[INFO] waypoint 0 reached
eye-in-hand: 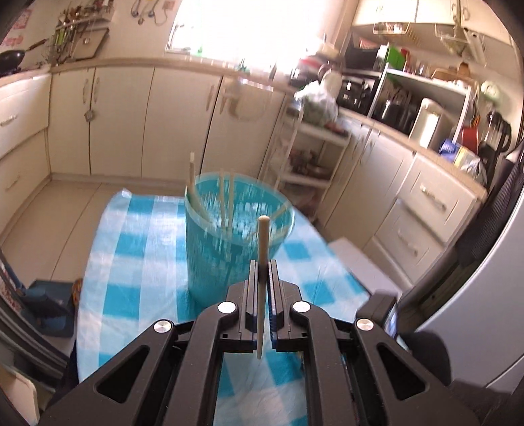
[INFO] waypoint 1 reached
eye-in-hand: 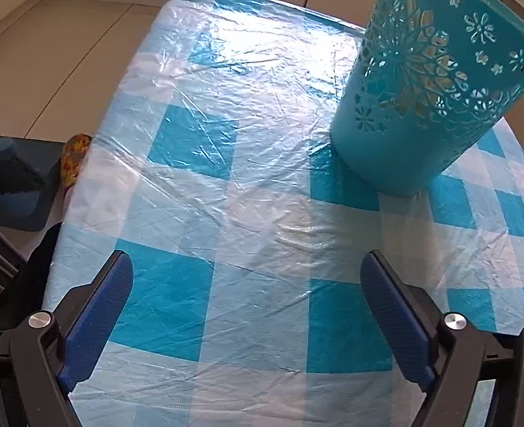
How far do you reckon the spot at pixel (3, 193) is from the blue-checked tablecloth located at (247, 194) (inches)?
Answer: around 20.6 inches
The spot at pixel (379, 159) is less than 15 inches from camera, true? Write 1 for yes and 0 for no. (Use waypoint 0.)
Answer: 0
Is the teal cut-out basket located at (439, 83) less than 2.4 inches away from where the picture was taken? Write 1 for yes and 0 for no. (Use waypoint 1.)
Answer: 0
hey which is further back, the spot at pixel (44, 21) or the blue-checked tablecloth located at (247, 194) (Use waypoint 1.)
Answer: the spot at pixel (44, 21)
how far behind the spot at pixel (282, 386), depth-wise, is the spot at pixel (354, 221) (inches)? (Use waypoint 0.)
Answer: around 33.6 inches
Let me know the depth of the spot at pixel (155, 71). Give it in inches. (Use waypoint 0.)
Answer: around 30.2 inches
